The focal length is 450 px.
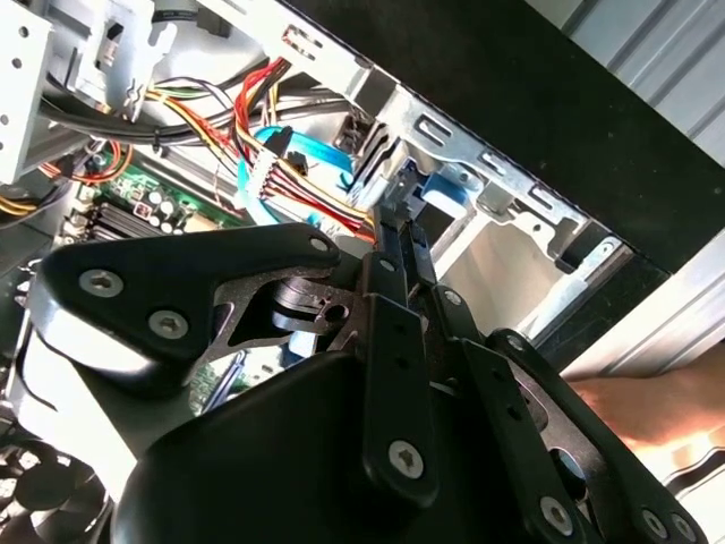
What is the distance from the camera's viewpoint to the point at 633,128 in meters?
0.14

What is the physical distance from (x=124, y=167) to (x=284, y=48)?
8.17 inches

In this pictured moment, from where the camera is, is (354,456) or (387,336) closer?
(354,456)

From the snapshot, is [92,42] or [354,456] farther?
[92,42]

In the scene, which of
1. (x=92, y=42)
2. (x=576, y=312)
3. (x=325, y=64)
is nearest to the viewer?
(x=325, y=64)

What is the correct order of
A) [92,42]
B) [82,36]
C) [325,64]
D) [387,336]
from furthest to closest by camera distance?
[82,36] > [92,42] > [325,64] > [387,336]

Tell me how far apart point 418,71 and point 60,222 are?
0.32 m

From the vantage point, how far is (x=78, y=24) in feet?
0.88

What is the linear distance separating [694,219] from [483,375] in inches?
4.48

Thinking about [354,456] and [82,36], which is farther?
[82,36]

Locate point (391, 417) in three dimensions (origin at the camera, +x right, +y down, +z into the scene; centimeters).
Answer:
(0.5, 2.3, 7.1)

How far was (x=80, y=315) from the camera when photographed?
0.07m

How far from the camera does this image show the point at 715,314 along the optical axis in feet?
1.29

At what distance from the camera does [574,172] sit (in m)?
0.14

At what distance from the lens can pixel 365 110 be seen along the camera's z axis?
0.14 meters

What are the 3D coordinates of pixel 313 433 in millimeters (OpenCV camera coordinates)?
(-8, 26, 71)

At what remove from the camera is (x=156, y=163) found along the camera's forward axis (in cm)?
31.5

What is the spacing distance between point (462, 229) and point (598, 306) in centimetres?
6.0

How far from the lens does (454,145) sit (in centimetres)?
14.6

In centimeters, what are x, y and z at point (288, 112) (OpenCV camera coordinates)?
(-3.8, -8.2, 23.3)

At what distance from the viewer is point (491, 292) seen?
10.31 inches

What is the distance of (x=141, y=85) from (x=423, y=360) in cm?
23.3

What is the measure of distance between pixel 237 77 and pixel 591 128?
0.756 ft
